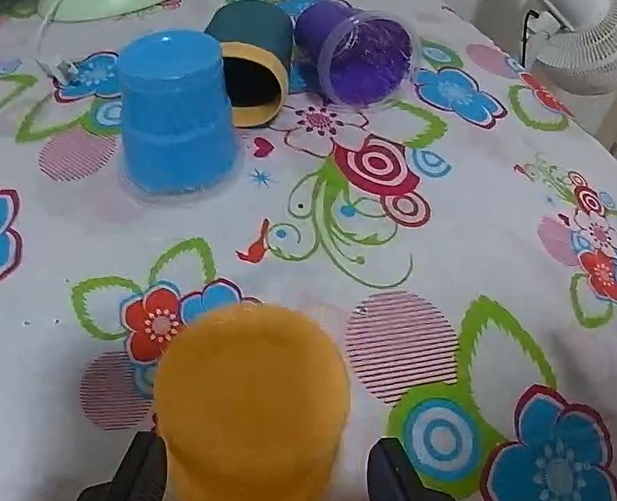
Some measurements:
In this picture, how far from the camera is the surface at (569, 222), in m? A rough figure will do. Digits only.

0.30

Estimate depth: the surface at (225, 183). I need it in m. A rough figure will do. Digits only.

0.28

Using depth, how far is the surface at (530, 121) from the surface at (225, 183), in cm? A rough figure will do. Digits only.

26

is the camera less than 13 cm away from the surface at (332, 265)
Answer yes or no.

no

